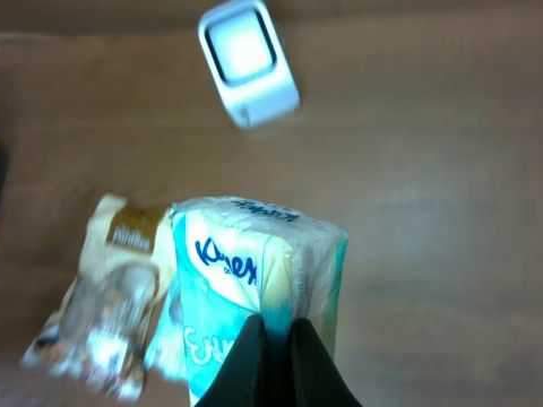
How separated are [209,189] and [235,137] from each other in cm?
7.8

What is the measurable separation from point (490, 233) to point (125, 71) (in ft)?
1.826

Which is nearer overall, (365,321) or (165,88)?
(365,321)

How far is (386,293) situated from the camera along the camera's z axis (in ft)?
1.324

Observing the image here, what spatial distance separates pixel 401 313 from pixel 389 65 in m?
0.307

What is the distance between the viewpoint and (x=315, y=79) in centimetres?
48.6

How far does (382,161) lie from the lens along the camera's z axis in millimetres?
437

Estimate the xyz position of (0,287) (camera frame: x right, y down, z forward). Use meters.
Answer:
(-0.389, 0.121, 0.545)

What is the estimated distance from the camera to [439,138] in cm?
42.4

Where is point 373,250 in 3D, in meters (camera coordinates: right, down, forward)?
(0.119, 0.054, 0.417)

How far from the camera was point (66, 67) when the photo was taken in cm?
61.4

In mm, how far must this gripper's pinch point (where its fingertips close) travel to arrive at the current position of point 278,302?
15

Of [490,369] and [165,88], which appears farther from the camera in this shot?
[165,88]

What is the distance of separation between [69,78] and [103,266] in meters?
0.329

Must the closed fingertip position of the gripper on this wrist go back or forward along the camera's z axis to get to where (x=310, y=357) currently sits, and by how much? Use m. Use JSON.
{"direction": "back", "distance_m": 0.025}

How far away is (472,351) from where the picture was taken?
0.368 m

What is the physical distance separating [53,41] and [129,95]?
8.05 inches

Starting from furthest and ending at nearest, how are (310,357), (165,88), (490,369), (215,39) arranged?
1. (165,88)
2. (215,39)
3. (490,369)
4. (310,357)

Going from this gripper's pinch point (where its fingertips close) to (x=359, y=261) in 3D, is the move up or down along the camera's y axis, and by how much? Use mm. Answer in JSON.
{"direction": "down", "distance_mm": 33}

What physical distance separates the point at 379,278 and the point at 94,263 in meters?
0.354

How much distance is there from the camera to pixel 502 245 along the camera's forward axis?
38.1cm

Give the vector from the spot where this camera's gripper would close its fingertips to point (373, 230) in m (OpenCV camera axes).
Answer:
(0.115, -0.003, 0.327)

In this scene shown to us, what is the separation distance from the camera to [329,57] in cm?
48.7

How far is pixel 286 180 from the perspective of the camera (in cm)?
46.5

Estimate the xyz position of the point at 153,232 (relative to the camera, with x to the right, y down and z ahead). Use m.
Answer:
(-0.150, 0.037, 0.477)

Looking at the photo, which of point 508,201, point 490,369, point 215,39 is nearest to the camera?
point 490,369

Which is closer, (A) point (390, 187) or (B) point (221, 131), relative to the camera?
(A) point (390, 187)
